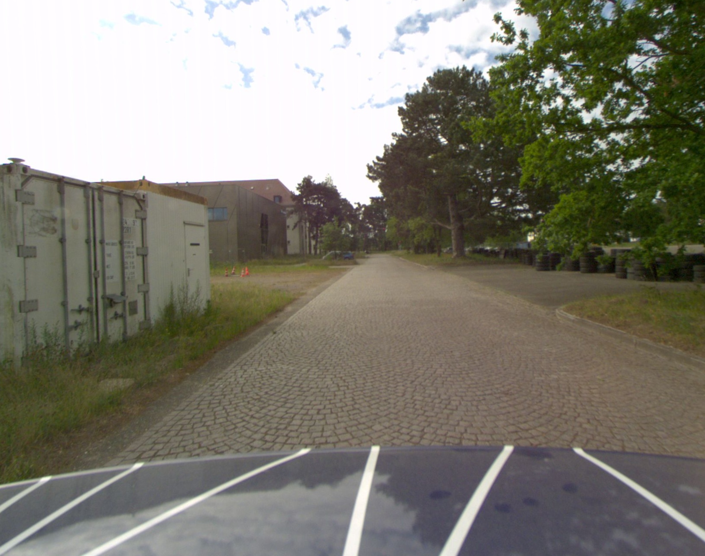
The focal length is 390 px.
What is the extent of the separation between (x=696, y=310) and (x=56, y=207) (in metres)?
10.8

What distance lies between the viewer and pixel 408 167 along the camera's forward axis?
2783cm

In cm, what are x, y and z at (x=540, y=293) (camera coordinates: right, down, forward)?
(626, 49, 1267)

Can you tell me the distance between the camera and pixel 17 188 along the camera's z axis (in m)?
4.72

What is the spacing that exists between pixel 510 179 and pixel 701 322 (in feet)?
61.1

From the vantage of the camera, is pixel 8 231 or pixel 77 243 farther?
pixel 77 243

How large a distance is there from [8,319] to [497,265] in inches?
1088

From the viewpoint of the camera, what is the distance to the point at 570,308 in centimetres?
948

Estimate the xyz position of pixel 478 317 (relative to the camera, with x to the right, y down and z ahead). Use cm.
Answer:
(299, 92, 913)

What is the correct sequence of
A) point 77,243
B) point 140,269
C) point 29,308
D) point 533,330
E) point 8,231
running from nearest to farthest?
point 8,231
point 29,308
point 77,243
point 140,269
point 533,330

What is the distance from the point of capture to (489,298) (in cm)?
1236

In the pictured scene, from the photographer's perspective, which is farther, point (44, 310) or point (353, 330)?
point (353, 330)

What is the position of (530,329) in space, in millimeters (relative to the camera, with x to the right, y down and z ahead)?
(3607, 1034, 7780)

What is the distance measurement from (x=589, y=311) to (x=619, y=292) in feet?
15.8

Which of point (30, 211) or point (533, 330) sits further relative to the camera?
point (533, 330)

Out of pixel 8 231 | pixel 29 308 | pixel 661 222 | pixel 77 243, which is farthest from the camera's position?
pixel 661 222

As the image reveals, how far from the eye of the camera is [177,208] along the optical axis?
8.16 m

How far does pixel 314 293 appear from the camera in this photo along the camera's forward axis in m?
15.2

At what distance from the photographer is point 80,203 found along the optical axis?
5636 mm

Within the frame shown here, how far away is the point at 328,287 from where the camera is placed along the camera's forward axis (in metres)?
17.0

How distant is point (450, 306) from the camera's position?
10953 millimetres

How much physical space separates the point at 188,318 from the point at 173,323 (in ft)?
1.01

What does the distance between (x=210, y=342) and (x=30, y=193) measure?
2.97m
